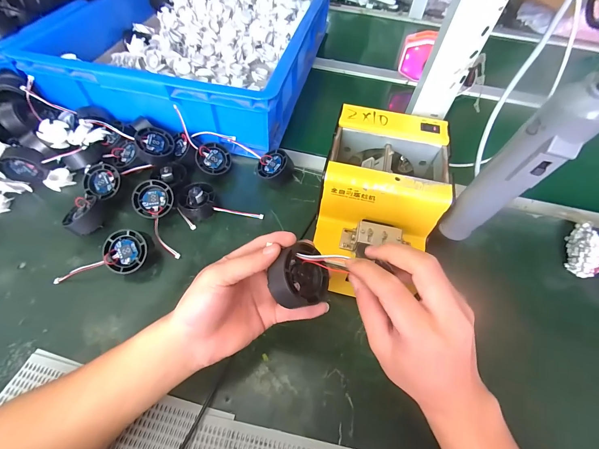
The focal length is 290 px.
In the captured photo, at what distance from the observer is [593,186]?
949 millimetres

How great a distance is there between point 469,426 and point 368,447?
11.5 centimetres

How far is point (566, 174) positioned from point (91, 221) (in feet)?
4.506

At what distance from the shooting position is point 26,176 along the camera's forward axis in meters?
0.431

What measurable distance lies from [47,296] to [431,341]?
421 mm

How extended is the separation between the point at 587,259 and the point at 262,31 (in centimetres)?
74.2

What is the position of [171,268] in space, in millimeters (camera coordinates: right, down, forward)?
(-165, 57, 378)

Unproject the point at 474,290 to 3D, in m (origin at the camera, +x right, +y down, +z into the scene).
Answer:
(0.242, 0.091, 0.404)

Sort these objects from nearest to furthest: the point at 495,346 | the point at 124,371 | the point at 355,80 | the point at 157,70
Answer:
the point at 124,371, the point at 495,346, the point at 157,70, the point at 355,80

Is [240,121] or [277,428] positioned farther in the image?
[240,121]

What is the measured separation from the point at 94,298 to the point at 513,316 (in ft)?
1.734

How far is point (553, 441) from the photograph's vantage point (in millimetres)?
304

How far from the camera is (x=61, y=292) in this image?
35.4cm

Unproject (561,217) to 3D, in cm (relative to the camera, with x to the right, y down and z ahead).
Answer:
(37.9, -1.0, 42.2)

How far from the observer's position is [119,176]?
1.372 feet

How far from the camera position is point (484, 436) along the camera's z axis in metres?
0.206

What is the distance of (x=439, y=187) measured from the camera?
0.276 metres

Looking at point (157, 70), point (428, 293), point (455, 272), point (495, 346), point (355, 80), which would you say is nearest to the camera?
point (428, 293)

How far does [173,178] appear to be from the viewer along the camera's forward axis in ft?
1.460

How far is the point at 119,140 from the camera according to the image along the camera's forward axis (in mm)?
461

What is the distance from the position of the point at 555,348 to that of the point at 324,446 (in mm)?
297

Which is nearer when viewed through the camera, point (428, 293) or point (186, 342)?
point (428, 293)
